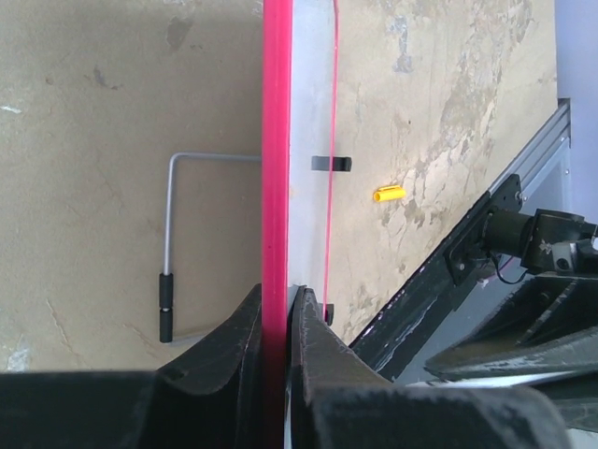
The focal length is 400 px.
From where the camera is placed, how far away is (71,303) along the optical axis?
27.4 cm

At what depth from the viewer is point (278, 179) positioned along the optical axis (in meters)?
0.093

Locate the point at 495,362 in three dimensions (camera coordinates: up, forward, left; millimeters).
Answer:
(-55, 157, -78)

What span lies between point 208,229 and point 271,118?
24.6 centimetres

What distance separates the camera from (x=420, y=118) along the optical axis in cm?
46.3

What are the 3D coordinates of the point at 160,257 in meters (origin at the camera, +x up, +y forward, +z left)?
(-0.025, 0.306, 0.106)

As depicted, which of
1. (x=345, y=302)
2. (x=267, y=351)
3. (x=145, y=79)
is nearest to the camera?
(x=267, y=351)

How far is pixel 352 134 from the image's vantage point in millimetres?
402

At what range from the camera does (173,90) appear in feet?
0.933

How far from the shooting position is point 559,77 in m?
0.669

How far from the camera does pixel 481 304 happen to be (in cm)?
65.5

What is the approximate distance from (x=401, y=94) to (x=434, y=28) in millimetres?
86

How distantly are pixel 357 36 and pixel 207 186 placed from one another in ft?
0.669

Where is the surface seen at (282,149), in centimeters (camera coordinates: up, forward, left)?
(1.7, 9.2, 0.4)

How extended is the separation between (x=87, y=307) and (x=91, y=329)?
0.018 metres

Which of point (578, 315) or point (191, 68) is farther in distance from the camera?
point (191, 68)

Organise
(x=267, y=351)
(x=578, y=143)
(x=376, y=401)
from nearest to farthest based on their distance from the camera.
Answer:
(x=376, y=401), (x=267, y=351), (x=578, y=143)

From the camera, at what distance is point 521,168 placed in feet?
2.103

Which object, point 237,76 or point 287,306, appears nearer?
point 287,306

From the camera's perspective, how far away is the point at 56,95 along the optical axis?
0.798 feet

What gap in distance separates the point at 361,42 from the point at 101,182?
266 millimetres

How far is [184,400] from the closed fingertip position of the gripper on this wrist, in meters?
0.106

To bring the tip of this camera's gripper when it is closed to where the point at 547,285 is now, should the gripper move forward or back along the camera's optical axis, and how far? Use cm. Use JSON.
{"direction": "forward", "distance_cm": 3.9}

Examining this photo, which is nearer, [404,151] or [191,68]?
[191,68]

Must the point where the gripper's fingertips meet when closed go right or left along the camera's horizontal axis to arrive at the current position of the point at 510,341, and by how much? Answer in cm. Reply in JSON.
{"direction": "right", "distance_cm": 9.8}

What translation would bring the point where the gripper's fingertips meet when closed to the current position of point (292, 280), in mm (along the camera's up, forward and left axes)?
(10, -34, -5)

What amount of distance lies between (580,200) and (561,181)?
0.268ft
